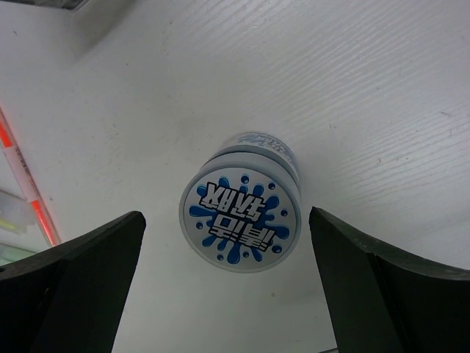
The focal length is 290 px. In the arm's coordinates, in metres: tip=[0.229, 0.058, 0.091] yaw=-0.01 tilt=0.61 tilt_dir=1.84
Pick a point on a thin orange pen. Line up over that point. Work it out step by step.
Thin orange pen: pixel (10, 148)
Going straight down, the gripper lands at: (226, 216)
Offset right in the image ≈ -0.196 m
Offset up in the image ≈ 0.020 m
Image right, in the arm's axes = (cos(yaw), sin(yaw)) = (cos(-0.01), sin(-0.01)) = (1.000, -0.010)
Image up, in the arm's axes = (-sin(yaw), cos(yaw)) = (0.010, 1.000)
Move = offset right · image right + offset up · image up = -0.196 · (1.000, -0.010) + 0.020 · (0.010, 1.000) = (-0.196, 0.022) m
Target = tip + move = (0.229, 0.058) + (-0.196, 0.022) = (0.033, 0.080) m
Distance to move = √((-0.196)² + 0.022²) = 0.197 m
Already lined up (within 0.02 m)? 0.197 ≥ 0.02, so no
